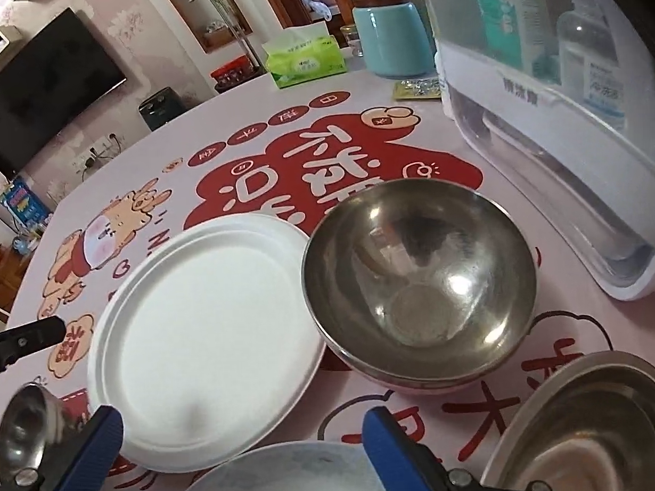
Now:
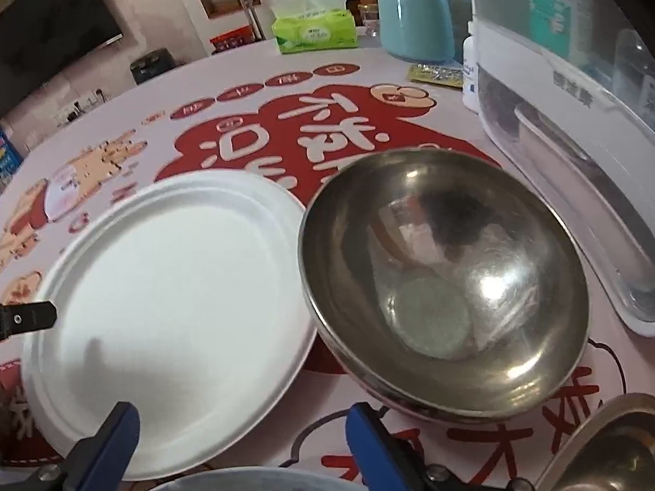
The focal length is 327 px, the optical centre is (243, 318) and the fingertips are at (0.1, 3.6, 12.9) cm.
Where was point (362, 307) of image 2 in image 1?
[358, 317]
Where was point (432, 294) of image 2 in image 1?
[415, 297]
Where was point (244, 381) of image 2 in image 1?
[272, 383]
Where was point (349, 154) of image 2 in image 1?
[346, 184]
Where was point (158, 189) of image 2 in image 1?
[189, 236]
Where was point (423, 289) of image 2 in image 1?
[405, 295]
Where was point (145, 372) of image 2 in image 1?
[194, 386]
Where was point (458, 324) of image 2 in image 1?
[438, 316]
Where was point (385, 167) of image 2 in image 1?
[362, 203]
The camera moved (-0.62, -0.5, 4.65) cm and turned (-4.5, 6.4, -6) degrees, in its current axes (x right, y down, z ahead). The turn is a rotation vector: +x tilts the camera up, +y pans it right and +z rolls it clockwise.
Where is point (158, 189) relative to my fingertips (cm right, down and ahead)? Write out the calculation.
Same point in image 1: (189, 236)
Lens distortion: small
Corrected for the turn = (189, 236) rotated by (4.5, -6.4, 6) degrees = (160, 198)
Parallax in y = 198 - 189 = 9 px, too small to triangulate
Estimated depth ~ 25.1 cm
Right of the camera ~ -7.0 cm
Down from the camera ~ -10.8 cm
Offset = (right, down, depth) - fingertips = (-7.0, -10.8, 25.1) - (0.1, 3.6, 12.9) = (-7.1, -14.4, 12.2) cm
Would closing now pinch that exact spot? no
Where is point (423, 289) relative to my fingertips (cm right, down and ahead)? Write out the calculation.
Same point in image 1: (405, 295)
Lens distortion: large, but it has little effect on this depth
Corrected for the turn = (405, 295) rotated by (4.5, -6.4, 6) degrees = (365, 285)
Parallax in x = 365 - 423 = -58 px
Pixels from centre = 365 - 243 = 122 px
Depth = (focal length * move right - pixels from centre * move ahead) / parallax = (327 * (-0.62) - 122 * 4.65) / (-58) = (-202.74 - 567.3) / (-58) = -770.04 / (-58) = 13.3 cm
Right of the camera ~ 8.3 cm
Down from the camera ~ -1.3 cm
Offset = (right, down, depth) - fingertips = (8.3, -1.3, 13.3) - (0.1, 3.6, 12.9) = (8.2, -4.9, 0.4) cm
Would closing now pinch that exact spot? no
